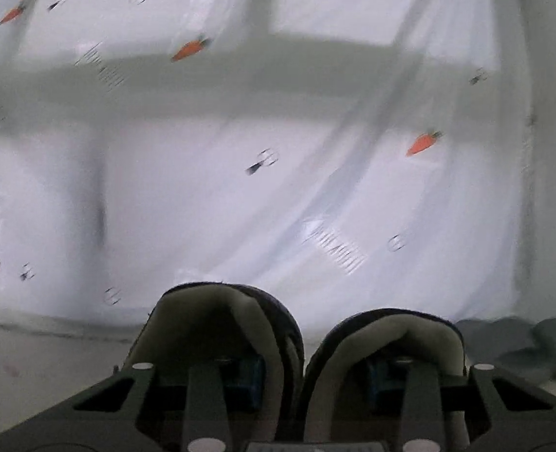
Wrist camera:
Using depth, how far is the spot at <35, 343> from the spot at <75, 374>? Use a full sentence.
The segment joining the spot at <35, 343> and the spot at <75, 374> has a length of 16.3 centimetres.
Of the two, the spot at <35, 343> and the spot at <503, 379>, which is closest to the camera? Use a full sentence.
The nearer to the camera, of the spot at <35, 343> and the spot at <503, 379>, is the spot at <503, 379>.
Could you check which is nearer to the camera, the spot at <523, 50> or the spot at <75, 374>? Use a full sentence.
Measured from the camera, the closer of the spot at <523, 50> and the spot at <75, 374> is the spot at <75, 374>.
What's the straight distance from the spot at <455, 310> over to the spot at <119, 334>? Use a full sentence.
The Euclidean distance from the spot at <455, 310> to the spot at <119, 334> measures 69.5 centimetres.
